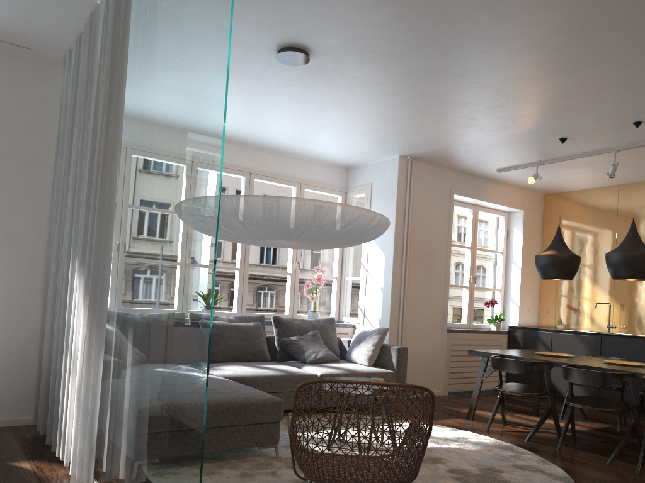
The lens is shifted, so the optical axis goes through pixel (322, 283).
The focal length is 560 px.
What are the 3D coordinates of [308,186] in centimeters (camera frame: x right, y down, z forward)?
(-17, -118, 679)

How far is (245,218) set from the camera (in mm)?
3265

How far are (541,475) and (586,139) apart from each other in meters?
3.38

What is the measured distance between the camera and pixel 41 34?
384 centimetres

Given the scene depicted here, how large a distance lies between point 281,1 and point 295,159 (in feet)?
11.4

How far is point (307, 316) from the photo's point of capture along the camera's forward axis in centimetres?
680

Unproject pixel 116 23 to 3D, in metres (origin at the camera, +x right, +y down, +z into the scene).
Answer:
(-1.10, -1.39, 2.98)

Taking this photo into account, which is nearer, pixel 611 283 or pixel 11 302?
pixel 11 302

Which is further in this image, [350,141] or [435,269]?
[435,269]

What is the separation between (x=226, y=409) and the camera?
11.3 feet

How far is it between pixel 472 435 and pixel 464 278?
83.0 feet

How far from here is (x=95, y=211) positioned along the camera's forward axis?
3.03m

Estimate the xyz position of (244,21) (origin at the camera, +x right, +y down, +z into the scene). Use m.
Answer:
(-0.49, -1.64, 3.49)

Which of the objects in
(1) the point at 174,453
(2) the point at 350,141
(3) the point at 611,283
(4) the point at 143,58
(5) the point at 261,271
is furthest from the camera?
(3) the point at 611,283

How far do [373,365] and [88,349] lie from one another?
11.8ft

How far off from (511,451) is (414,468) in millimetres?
1919

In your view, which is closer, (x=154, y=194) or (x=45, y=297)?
(x=154, y=194)

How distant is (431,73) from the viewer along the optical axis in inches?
162

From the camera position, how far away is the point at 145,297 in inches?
102

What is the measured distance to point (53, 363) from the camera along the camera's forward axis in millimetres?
3554

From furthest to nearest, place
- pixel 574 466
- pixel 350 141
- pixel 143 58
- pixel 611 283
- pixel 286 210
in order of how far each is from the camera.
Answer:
pixel 611 283 → pixel 350 141 → pixel 574 466 → pixel 286 210 → pixel 143 58

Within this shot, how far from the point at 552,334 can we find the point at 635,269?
2500mm

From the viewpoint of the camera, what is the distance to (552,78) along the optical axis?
159 inches
